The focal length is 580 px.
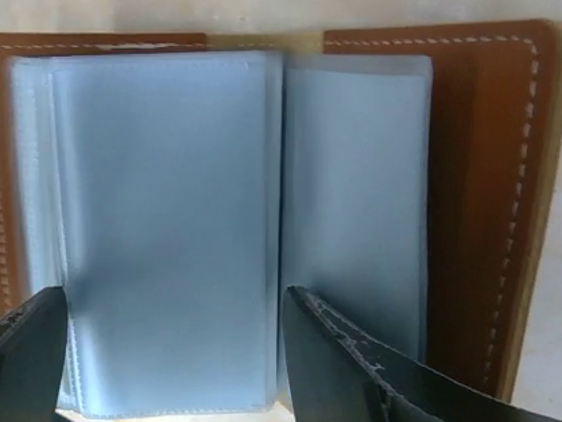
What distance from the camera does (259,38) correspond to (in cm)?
15.5

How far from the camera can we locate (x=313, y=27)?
0.150 metres

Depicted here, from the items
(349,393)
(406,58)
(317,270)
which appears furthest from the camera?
(317,270)

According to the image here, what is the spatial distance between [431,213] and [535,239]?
1.9cm

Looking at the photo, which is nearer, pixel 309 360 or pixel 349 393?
pixel 349 393

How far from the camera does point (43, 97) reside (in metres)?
0.130

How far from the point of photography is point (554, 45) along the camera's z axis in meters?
0.107

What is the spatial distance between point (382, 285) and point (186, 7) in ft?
0.304

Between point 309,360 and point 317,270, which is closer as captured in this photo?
point 309,360

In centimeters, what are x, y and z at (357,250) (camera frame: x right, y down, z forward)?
(1.6, 0.8, 13.0)

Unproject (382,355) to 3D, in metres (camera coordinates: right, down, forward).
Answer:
(0.017, 0.024, 0.102)

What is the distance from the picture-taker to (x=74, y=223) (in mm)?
137

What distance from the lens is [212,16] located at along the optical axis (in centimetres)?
15.8

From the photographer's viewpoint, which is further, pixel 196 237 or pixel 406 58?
pixel 196 237

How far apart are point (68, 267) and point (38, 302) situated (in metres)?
0.020

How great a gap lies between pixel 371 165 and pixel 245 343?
0.060 metres

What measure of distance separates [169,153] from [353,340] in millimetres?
62

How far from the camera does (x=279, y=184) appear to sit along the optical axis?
145 millimetres

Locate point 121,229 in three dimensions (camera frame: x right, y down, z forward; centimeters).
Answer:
(-3.9, 0.5, 14.0)

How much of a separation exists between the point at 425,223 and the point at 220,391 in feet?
0.242

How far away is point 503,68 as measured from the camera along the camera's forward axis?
0.111 meters

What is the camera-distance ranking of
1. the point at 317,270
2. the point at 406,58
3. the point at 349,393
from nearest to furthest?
the point at 349,393 < the point at 406,58 < the point at 317,270

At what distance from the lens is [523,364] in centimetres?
15.1
